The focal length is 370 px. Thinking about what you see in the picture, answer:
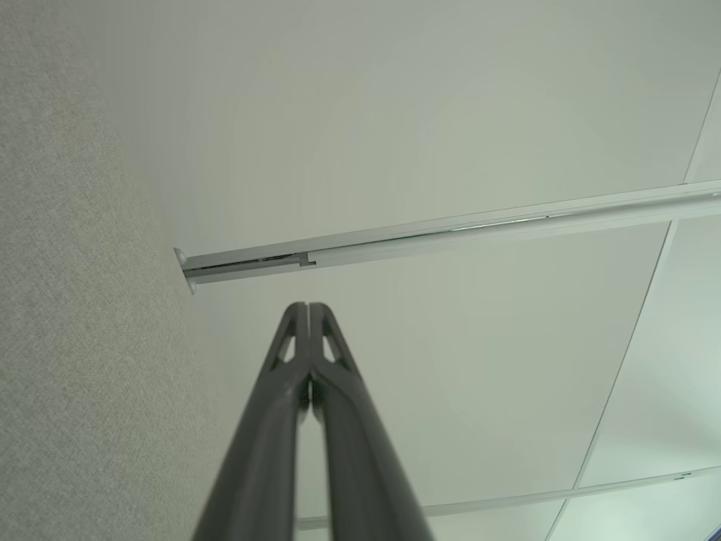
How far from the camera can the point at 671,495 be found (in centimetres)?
133.4

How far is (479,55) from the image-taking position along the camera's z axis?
632 mm

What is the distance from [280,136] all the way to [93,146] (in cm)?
41.4

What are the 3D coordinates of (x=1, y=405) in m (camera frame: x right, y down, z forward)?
(-0.158, 0.060, 0.139)

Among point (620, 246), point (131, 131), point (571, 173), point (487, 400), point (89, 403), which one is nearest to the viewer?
point (89, 403)

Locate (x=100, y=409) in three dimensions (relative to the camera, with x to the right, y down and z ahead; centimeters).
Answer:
(-15.8, 8.5, 20.3)

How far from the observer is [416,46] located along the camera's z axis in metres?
0.610

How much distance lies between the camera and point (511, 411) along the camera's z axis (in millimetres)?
1065

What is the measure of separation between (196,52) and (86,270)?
49.2cm

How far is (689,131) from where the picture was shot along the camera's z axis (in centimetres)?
74.6

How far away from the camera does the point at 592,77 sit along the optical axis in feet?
2.217

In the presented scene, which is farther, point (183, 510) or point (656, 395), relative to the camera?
point (656, 395)

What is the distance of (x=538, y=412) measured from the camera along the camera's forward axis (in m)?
1.082

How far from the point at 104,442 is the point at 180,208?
559mm

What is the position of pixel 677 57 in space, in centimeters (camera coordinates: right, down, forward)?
(53.7, -36.2, 67.8)

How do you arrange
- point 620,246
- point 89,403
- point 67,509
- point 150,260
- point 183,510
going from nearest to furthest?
point 67,509
point 89,403
point 183,510
point 150,260
point 620,246

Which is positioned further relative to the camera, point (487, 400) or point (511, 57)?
point (487, 400)

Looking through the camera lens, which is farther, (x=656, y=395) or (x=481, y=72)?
(x=656, y=395)

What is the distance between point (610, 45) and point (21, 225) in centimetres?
83.4

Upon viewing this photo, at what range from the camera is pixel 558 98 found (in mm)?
685

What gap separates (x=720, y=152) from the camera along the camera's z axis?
30.38 inches

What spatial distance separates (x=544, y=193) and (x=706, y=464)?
119.0 centimetres

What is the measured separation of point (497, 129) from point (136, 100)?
2.040 feet
